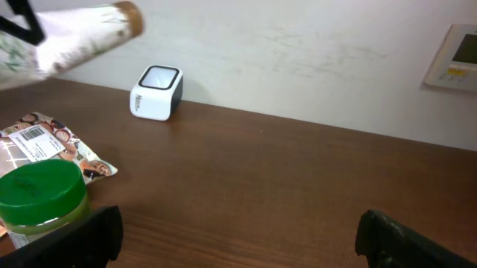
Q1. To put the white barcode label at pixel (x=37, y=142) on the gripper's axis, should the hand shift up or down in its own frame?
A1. The gripper should go down.

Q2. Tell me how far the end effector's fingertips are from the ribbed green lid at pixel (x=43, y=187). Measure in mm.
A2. 213mm from the fingertips.

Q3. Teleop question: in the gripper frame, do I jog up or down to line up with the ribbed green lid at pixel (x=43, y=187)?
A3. Move the gripper down.

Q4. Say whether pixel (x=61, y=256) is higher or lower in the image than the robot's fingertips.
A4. Pixel (x=61, y=256) is lower in the image.

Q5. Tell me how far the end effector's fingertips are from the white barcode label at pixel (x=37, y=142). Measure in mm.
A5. 370mm from the fingertips.

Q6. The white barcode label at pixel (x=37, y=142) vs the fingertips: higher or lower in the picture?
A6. The white barcode label at pixel (x=37, y=142) is higher in the picture.

